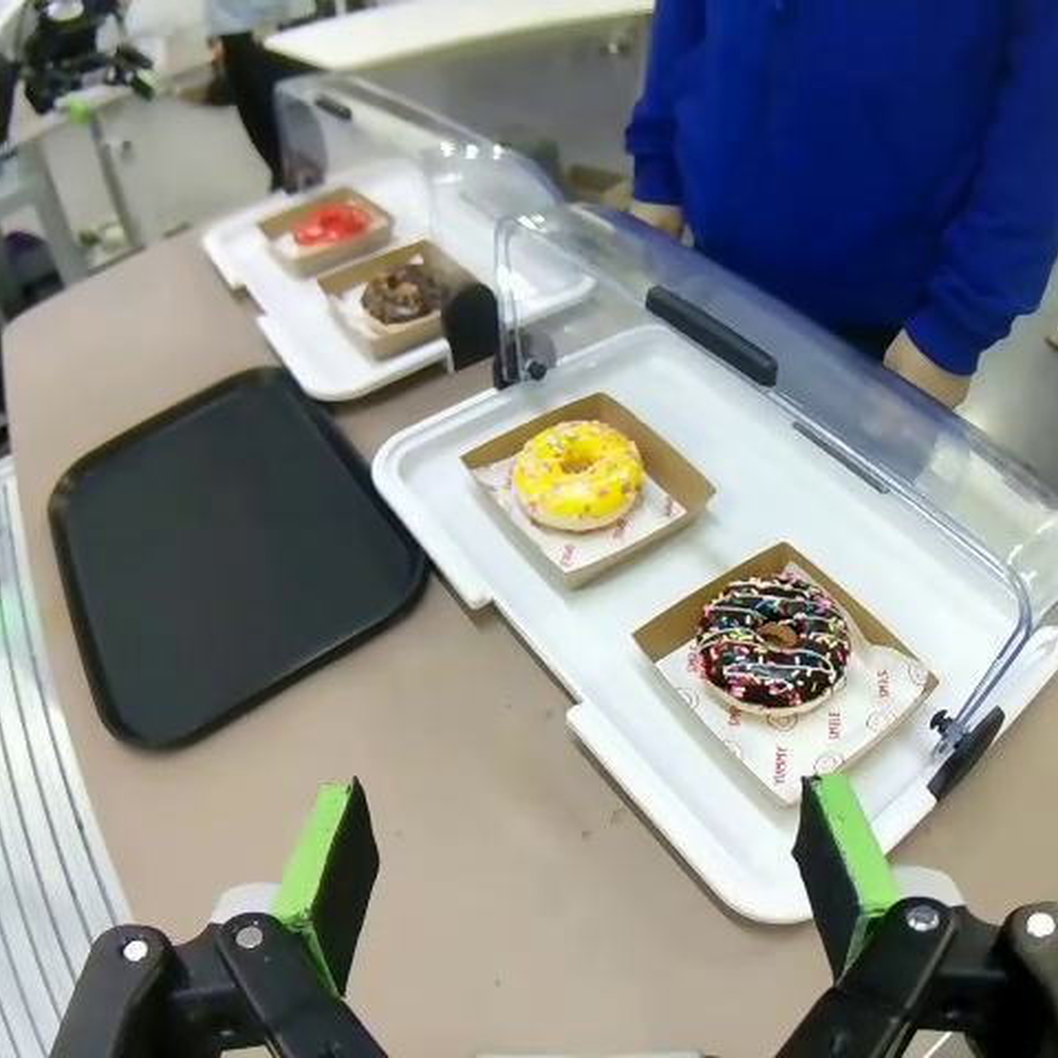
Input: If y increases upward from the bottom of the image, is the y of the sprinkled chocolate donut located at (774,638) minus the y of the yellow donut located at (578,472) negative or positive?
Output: Negative
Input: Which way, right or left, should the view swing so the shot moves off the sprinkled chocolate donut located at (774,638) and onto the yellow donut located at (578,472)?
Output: Left
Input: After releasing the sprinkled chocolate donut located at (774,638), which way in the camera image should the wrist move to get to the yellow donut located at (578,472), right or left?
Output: Left
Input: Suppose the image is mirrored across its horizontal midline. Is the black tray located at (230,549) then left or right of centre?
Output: Left
